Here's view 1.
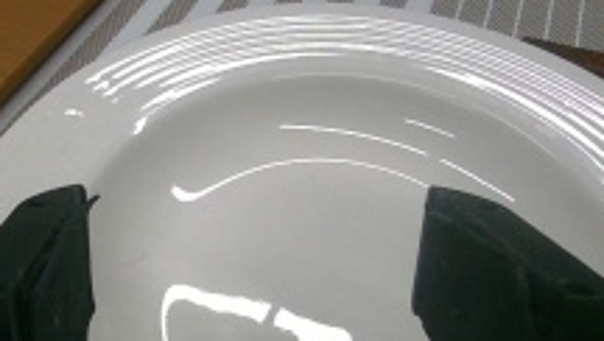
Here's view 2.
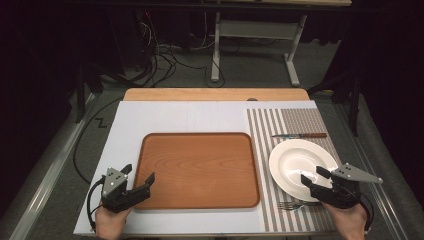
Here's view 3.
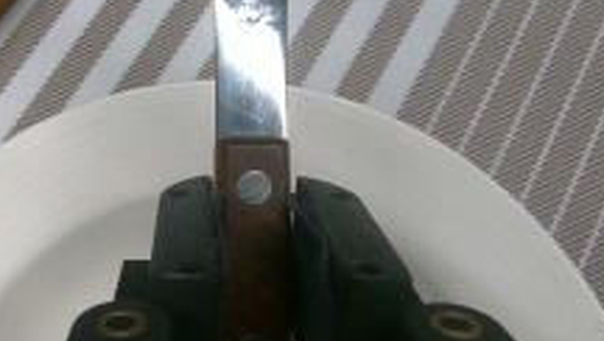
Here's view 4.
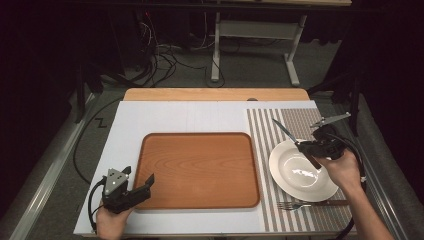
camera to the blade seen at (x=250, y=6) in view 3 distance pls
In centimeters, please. About 10.9 cm.
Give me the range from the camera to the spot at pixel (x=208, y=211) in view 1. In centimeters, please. About 19.2 cm.
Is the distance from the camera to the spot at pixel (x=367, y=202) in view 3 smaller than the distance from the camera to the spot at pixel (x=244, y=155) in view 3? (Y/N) N.
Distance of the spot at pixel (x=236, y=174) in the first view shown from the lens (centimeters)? About 20.1 cm.
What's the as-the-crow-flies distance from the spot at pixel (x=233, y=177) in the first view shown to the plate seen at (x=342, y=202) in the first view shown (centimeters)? About 3.6 cm.
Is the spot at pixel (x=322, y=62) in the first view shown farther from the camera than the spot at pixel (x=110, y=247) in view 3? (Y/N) Y.
